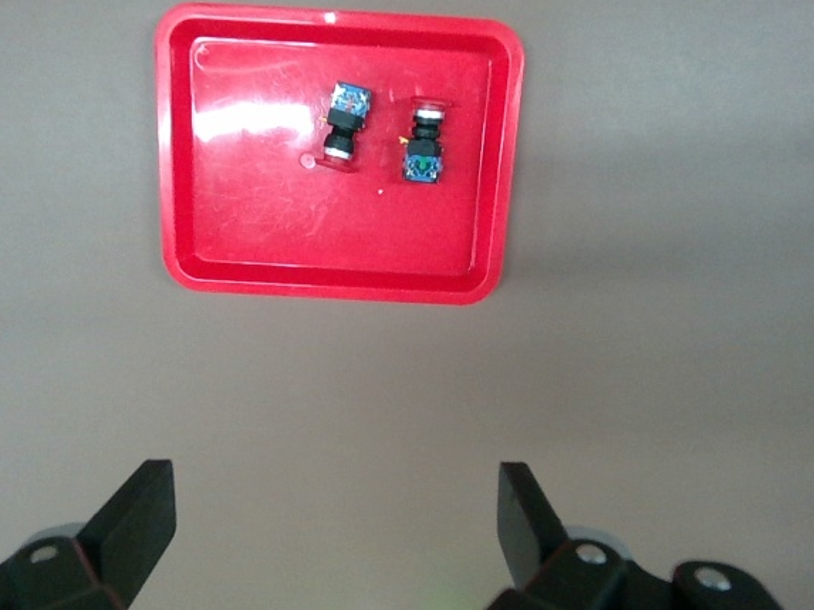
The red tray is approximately 0.334 metres in width.
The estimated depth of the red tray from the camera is 0.552 metres.
